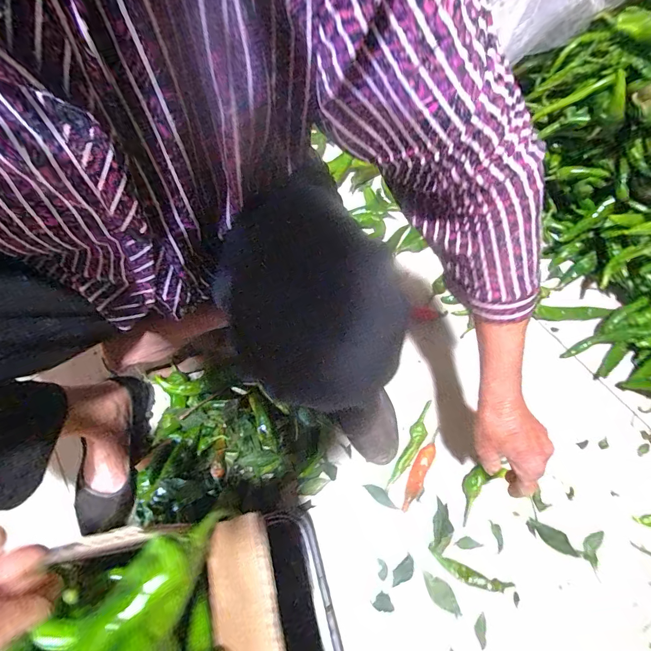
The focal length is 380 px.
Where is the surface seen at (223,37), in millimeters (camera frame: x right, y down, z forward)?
(-51, -142, 188)

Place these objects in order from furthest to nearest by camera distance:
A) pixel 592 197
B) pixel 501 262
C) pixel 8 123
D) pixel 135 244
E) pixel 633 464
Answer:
pixel 592 197
pixel 633 464
pixel 501 262
pixel 135 244
pixel 8 123

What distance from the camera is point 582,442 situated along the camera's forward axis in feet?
1.943

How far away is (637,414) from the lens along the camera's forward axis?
0.611 m

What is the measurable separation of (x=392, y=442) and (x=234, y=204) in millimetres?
444

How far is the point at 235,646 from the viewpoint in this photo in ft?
0.736

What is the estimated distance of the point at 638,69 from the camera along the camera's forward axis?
563mm

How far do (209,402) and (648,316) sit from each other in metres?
0.726

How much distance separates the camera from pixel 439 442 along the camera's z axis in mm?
610

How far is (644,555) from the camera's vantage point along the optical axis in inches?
20.30

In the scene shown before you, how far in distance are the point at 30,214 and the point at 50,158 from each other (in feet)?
0.166

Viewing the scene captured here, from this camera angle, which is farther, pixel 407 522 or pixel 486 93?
pixel 407 522

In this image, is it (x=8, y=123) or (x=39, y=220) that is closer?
(x=8, y=123)

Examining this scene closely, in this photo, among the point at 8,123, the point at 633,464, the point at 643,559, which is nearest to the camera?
the point at 8,123

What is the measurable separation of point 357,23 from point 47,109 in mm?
157

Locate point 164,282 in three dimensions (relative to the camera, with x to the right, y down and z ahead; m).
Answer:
(-0.140, -0.038, 0.331)

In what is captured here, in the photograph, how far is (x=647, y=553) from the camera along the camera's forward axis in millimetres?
515

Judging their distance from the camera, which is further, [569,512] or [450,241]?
[569,512]

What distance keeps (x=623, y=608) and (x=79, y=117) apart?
755 millimetres

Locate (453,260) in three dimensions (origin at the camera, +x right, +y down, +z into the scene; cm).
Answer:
(11.9, -6.0, 35.3)

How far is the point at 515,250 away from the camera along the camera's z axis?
31.6cm

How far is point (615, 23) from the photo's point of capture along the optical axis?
0.567m

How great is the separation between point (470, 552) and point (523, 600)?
80 millimetres
